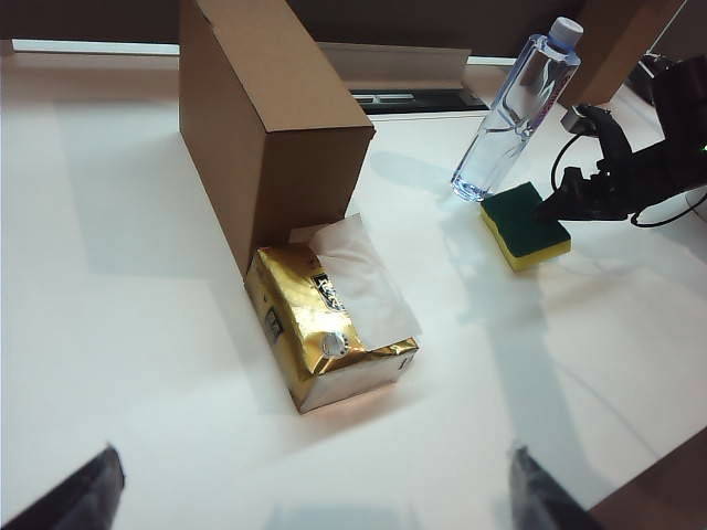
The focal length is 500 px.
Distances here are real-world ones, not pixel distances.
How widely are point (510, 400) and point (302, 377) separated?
8.44 inches

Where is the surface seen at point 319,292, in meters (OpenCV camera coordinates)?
(-0.036, 0.021, 0.413)

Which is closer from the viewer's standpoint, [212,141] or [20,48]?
[212,141]

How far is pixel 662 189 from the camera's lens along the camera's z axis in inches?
19.41

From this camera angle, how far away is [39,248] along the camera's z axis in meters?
0.436

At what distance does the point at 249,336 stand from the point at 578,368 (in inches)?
13.54

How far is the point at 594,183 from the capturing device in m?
0.527

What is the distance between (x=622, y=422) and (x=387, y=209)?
340mm

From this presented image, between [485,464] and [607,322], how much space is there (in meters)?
0.269

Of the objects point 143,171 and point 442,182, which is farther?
point 442,182

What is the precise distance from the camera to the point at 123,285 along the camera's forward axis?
43.7cm

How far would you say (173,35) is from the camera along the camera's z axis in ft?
2.146

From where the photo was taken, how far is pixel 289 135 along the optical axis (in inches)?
14.28

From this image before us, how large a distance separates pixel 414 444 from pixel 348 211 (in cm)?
27.8

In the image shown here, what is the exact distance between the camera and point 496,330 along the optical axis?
534 mm

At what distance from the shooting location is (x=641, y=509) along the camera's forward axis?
446 millimetres

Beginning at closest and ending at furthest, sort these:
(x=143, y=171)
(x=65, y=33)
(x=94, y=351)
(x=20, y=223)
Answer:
(x=94, y=351) < (x=20, y=223) < (x=143, y=171) < (x=65, y=33)

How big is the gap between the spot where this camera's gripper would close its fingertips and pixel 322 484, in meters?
0.309

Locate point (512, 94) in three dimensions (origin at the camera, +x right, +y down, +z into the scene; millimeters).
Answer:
(171, -198, 578)

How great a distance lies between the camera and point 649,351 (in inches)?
22.98

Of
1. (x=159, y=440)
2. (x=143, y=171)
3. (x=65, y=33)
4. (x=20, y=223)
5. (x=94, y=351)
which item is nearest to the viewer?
(x=159, y=440)

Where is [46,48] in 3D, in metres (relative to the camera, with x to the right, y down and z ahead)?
(-0.390, -0.270, 0.620)

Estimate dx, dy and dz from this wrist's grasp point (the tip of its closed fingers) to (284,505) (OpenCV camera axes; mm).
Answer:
(-47, 133, 265)

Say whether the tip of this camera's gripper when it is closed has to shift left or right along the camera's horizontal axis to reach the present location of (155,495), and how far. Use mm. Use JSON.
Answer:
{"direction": "left", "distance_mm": 131}

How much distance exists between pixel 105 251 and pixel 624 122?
984 mm

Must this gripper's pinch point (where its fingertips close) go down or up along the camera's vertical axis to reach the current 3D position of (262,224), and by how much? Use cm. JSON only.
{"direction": "up", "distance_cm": 7.3}

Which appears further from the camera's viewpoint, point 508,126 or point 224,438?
point 508,126
